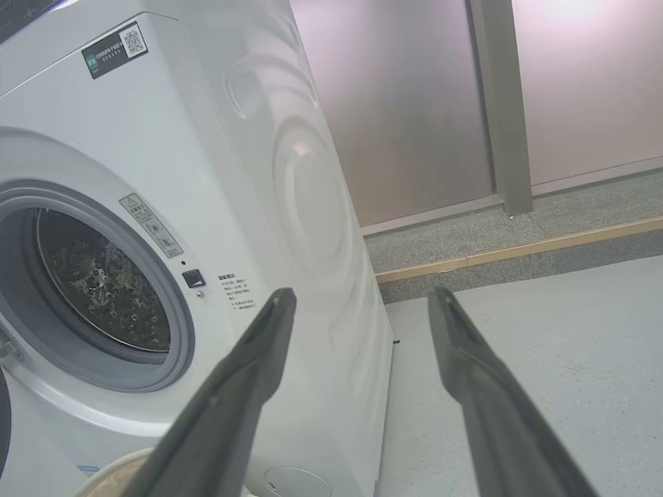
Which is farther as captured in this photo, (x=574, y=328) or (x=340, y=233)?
(x=574, y=328)

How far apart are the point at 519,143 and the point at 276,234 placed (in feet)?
3.188

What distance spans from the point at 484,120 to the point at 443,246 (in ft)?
1.635

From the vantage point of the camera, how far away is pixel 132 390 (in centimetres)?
56.3

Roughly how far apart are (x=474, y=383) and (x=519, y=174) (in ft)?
3.949

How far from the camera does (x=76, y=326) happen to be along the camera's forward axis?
61.4cm

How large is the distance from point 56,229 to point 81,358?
0.217m

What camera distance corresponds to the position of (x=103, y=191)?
0.404 m

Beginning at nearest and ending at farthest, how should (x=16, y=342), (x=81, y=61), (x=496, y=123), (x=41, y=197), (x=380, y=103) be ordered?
(x=81, y=61) < (x=41, y=197) < (x=16, y=342) < (x=496, y=123) < (x=380, y=103)

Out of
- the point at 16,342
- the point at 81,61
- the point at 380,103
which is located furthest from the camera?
the point at 380,103

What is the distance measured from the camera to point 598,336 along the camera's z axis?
27.73 inches

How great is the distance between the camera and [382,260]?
1176 mm

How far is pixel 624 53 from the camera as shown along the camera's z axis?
0.959 metres

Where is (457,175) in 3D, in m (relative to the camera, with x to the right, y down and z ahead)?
(0.488, -0.284, 1.282)

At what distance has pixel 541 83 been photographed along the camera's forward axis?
1.054 metres

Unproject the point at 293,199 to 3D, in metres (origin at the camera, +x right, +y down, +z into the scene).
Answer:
(-0.054, -0.069, 0.491)

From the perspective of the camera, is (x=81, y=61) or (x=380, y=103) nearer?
(x=81, y=61)

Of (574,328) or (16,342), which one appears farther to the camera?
(574,328)

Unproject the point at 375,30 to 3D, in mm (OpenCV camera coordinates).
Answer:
(149, -748, 1143)

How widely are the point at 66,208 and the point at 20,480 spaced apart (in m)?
0.572

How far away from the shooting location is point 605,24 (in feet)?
3.089

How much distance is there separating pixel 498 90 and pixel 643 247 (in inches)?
24.47

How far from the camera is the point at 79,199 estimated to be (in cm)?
41.9
